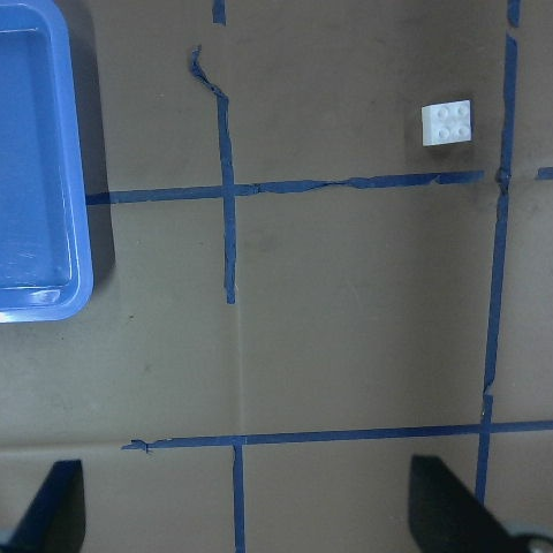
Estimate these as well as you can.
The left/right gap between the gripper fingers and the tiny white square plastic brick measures 18 cm right.
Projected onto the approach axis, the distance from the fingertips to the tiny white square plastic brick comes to 28 cm.
